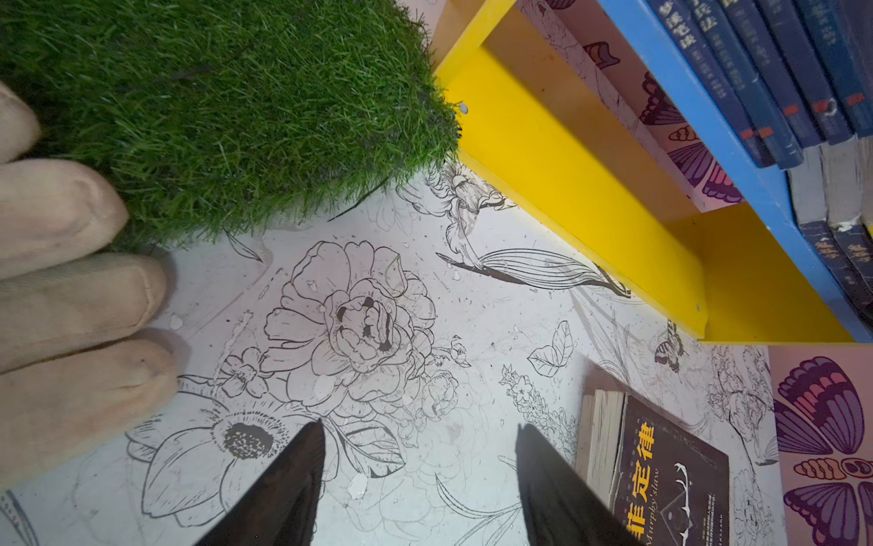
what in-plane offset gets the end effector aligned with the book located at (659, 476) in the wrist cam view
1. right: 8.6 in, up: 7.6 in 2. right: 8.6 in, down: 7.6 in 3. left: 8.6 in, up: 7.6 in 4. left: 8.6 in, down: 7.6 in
2

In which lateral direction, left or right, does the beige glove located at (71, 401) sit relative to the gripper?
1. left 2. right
1

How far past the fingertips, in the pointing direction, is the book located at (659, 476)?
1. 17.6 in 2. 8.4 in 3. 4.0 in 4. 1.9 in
3

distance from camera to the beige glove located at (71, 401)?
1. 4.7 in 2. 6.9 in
1

